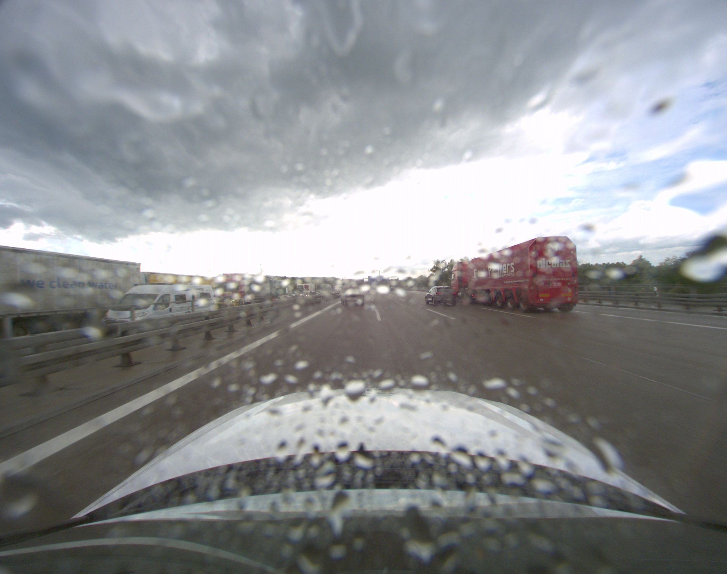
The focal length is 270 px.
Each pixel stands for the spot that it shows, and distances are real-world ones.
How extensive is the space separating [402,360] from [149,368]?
471 cm

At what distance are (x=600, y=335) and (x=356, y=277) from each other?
58.6 ft

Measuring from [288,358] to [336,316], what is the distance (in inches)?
322

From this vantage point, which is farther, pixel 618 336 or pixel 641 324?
pixel 641 324

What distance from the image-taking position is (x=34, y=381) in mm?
3794

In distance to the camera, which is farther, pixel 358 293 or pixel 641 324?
pixel 358 293

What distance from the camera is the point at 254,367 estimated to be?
5201 mm

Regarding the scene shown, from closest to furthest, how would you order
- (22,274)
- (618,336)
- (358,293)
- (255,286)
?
(618,336) < (22,274) < (358,293) < (255,286)

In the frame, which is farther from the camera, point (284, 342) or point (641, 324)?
point (641, 324)

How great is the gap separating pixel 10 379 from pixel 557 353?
879cm

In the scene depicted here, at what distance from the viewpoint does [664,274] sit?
2861cm

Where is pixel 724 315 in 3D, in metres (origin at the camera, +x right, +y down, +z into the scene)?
(15.40, 1.28, 11.77)

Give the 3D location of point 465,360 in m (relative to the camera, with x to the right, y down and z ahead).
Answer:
(1.93, 1.49, 5.42)

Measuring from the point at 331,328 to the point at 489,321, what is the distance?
256 inches

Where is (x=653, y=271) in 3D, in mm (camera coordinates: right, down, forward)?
(30632, -1468, 29287)

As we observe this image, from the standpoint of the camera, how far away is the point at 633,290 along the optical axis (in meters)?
18.5

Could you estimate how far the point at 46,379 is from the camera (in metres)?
4.24

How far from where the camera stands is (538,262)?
13.6 metres

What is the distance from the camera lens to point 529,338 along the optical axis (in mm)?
7486

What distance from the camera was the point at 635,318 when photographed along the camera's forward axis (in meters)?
11.4

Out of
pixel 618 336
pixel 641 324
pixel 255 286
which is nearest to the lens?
pixel 618 336

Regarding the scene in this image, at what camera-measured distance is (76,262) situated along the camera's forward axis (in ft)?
44.0

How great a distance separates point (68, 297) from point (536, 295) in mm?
22820
